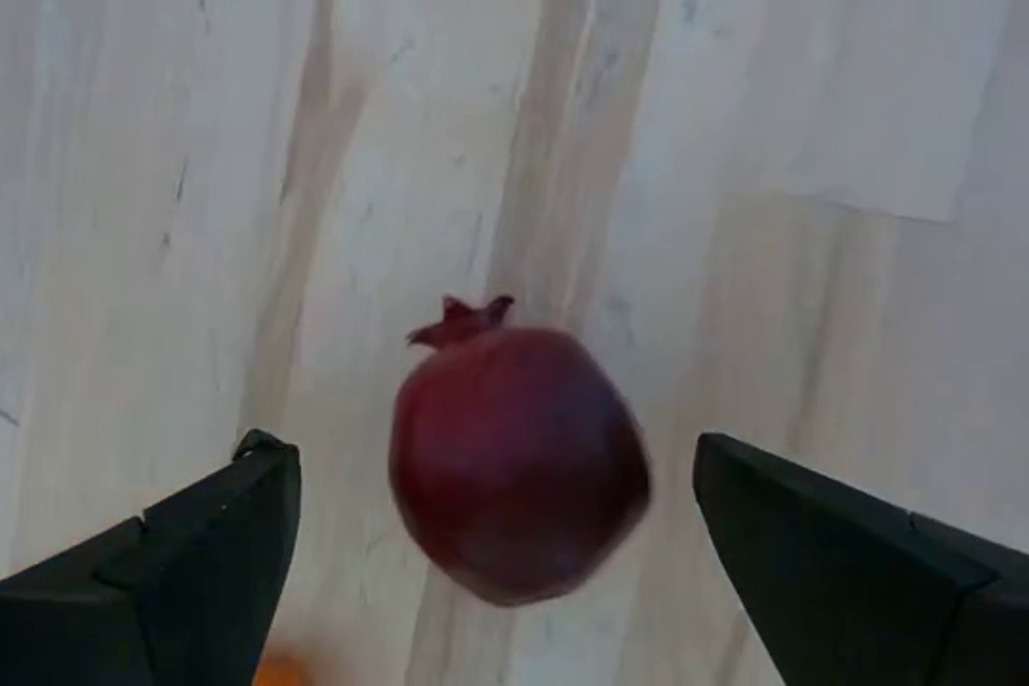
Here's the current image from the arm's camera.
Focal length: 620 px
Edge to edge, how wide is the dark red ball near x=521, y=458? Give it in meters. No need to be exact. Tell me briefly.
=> The true width of the dark red ball near x=521, y=458 is 0.04 meters.
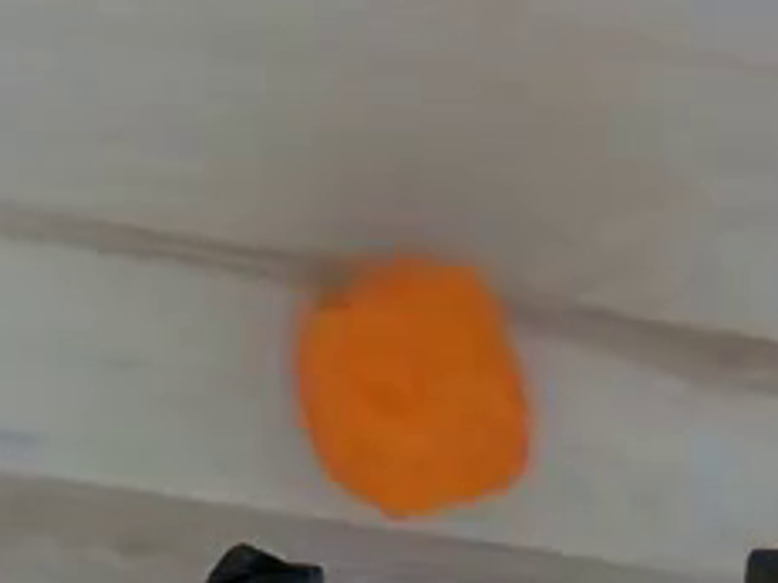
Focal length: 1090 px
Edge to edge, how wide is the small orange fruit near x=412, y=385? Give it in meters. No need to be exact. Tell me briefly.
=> The true width of the small orange fruit near x=412, y=385 is 0.04 meters.
